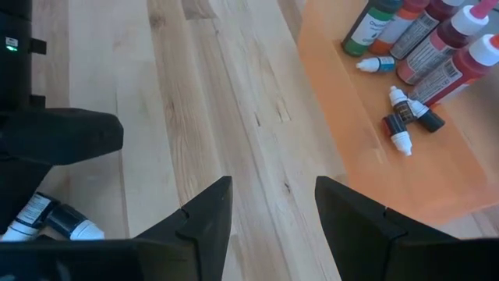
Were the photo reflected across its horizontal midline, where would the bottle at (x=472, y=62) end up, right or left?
right
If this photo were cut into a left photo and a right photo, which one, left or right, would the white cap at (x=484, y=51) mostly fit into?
right
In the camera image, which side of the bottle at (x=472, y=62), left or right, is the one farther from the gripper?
right
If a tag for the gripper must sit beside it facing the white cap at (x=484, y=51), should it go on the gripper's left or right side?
right
